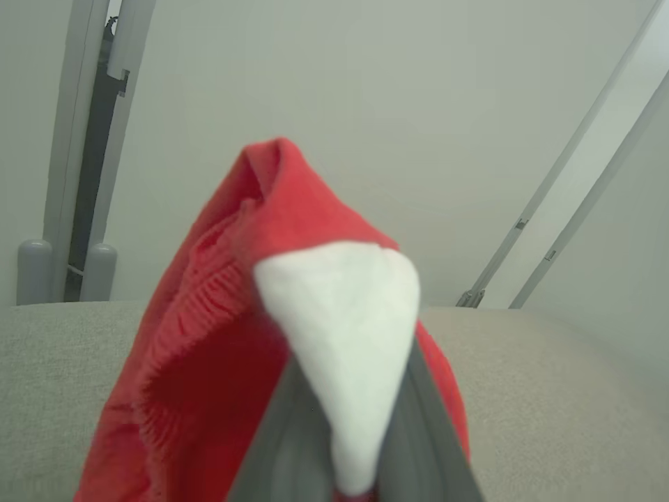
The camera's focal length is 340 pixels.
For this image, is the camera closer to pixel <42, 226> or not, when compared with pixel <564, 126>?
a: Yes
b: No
a: Yes
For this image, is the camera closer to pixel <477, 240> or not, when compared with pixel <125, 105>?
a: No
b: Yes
a: No
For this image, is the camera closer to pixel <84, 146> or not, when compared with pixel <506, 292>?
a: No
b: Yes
b: Yes
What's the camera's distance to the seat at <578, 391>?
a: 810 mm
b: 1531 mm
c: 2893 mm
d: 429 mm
d: 429 mm
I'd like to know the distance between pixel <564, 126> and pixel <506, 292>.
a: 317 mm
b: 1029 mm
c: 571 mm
c: 571 mm
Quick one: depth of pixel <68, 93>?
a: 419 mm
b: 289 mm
a: 419 mm
